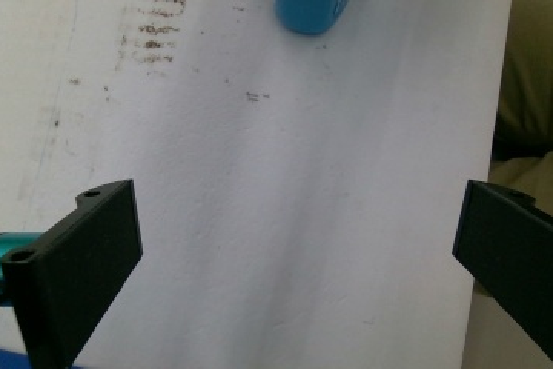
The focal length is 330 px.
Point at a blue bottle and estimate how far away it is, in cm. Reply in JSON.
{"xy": [309, 16], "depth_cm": 20.9}
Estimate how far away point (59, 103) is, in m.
0.231
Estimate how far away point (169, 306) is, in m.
0.214
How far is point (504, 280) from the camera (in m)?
0.083
